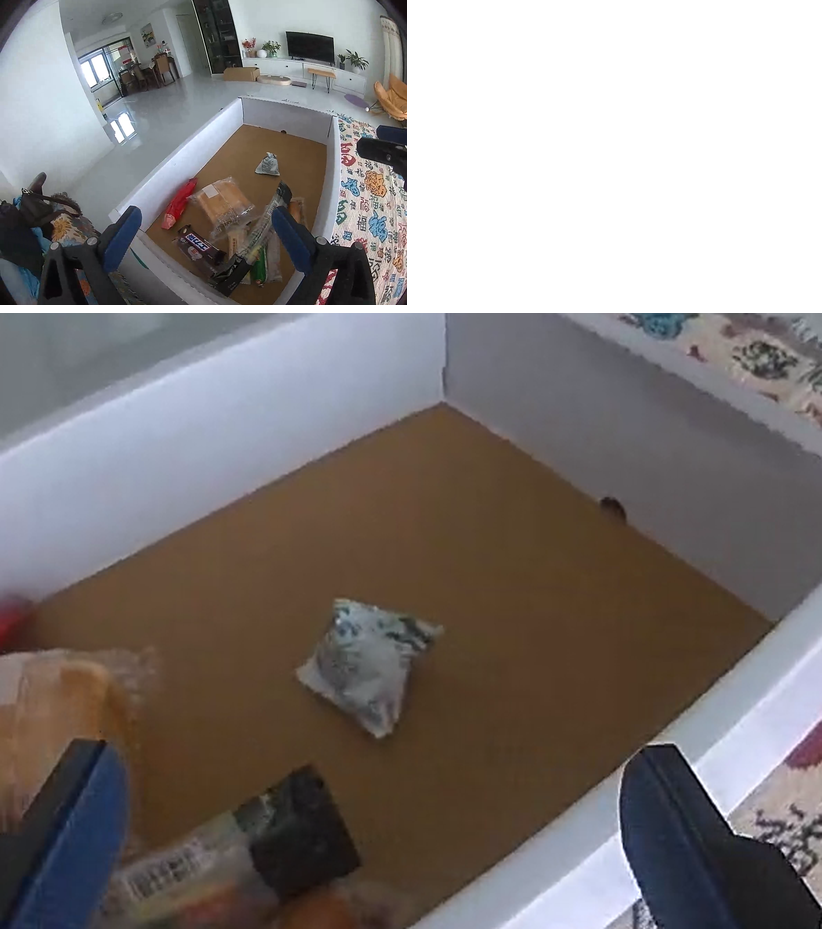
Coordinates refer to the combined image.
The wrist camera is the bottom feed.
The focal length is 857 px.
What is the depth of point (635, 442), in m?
0.403
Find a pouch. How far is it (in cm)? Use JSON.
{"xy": [371, 661], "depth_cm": 34.3}
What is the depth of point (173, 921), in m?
0.264
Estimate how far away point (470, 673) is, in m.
0.374
